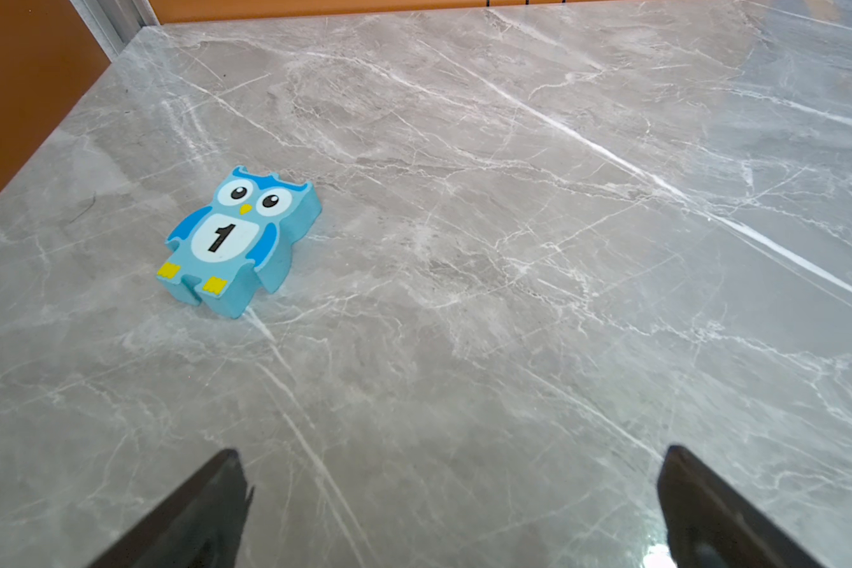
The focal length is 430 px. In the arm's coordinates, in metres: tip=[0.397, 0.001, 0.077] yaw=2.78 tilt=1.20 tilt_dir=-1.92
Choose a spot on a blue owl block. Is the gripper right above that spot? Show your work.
Blue owl block: at (236, 240)
Going straight down, the gripper lands at: (458, 525)
Gap right in the image ~ -0.100 m
Gap up in the image ~ 0.100 m
Image right, in the arm's axes = (cos(yaw), sin(yaw)) = (cos(2.78), sin(2.78)) = (-0.935, 0.354)
Image up, in the arm's axes = (-sin(yaw), cos(yaw)) = (-0.354, -0.935)
Move = gap right * image right + gap up * image up = -0.100 * (-0.935, 0.354) + 0.100 * (-0.354, -0.935) = (0.058, -0.129) m
New position = tip + move = (0.397, 0.001) + (0.058, -0.129) = (0.455, -0.128) m
Length of the move = sqrt(0.058**2 + (-0.129)**2) = 0.141 m
Lined up (within 0.02 m)? 0.141 >= 0.02, so no
